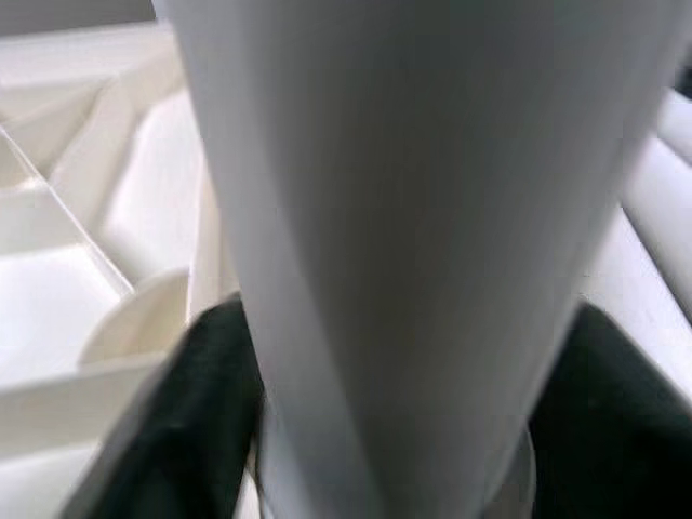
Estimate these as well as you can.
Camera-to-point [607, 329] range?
Roughly 7.0 cm
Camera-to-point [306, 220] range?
Roughly 5.2 cm
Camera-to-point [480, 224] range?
Roughly 5.1 cm
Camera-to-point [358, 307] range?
Roughly 5.5 cm
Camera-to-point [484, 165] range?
Roughly 4.8 cm
